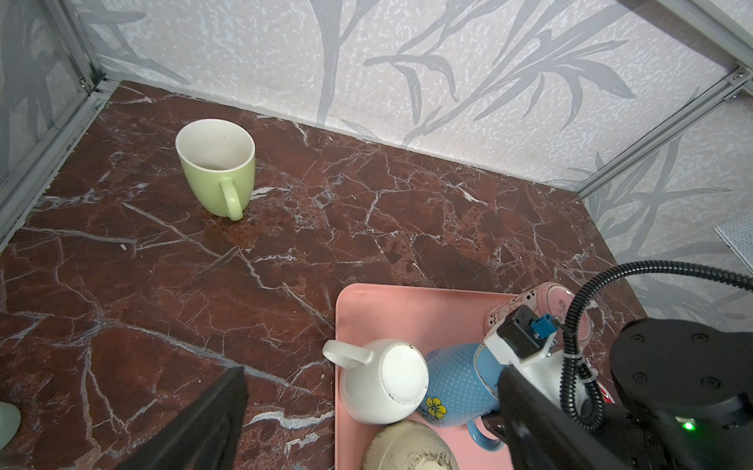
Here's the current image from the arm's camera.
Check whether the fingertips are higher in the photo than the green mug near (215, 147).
No.
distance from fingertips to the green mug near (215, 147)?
Distance is 37.0 centimeters.
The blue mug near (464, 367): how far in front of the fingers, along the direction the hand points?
13.1 centimeters more.
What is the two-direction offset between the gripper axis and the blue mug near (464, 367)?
Go 9.6 centimeters right and 16.2 centimeters down.
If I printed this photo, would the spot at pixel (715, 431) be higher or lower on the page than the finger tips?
The spot at pixel (715, 431) is lower in the photo.
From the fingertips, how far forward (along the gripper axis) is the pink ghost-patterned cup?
22.0 centimeters along the approach axis.
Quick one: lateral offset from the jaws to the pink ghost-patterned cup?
Around 23.8 centimeters right.
